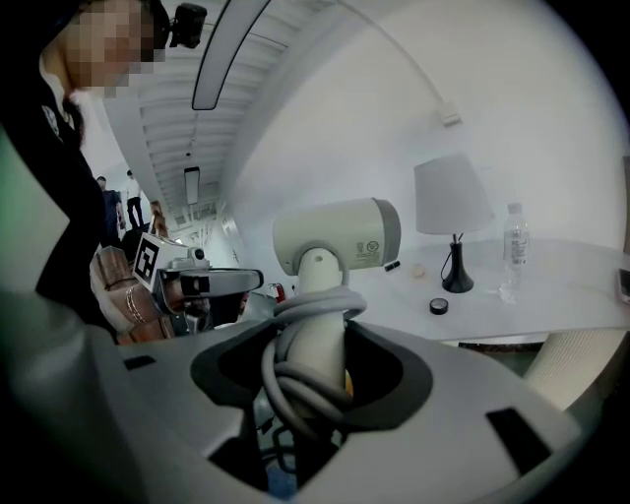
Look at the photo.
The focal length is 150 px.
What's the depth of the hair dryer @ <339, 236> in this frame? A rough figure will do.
13 centimetres
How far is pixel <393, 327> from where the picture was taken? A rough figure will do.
34 centimetres
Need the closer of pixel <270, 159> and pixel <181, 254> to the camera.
pixel <181, 254>
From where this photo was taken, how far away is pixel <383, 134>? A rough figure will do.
63 centimetres
